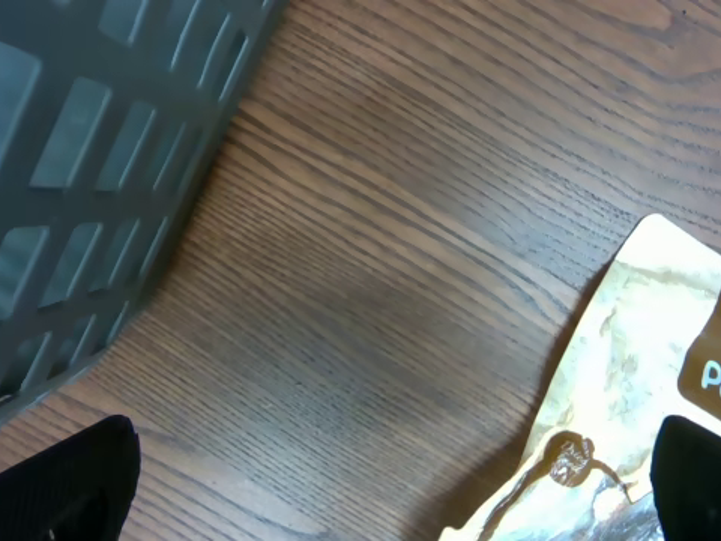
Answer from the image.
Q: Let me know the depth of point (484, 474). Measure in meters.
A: roughly 0.229 m
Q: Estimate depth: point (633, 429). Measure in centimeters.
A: roughly 19.7 cm
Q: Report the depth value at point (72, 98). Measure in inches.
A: roughly 3.9 in
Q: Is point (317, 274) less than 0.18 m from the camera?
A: no
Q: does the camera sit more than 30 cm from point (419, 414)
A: no
